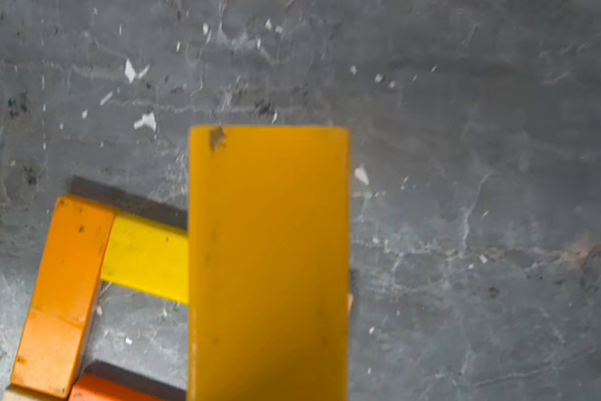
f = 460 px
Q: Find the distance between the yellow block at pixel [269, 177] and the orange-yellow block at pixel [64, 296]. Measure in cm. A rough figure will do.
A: 18 cm.
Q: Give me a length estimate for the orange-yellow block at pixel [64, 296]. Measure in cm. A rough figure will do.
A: 9 cm.
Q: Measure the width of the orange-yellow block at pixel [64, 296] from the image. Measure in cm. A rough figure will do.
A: 3 cm.
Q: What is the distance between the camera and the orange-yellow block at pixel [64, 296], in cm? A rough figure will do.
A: 22 cm.
